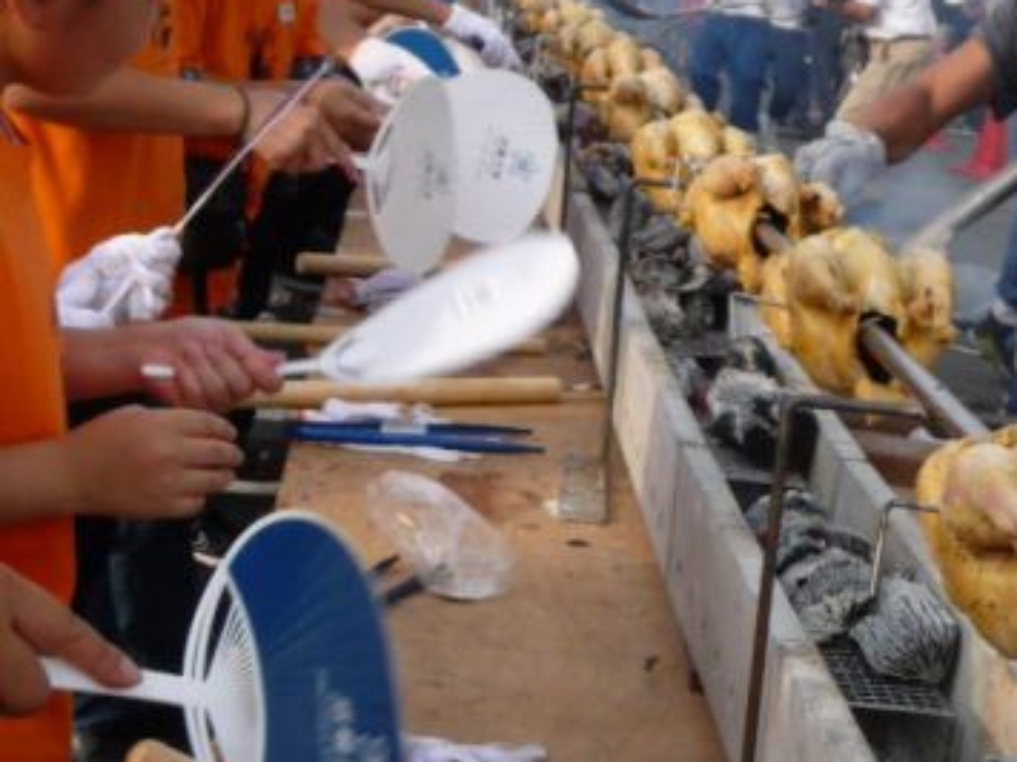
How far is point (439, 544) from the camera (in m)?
3.648
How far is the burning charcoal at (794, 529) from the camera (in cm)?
384.2
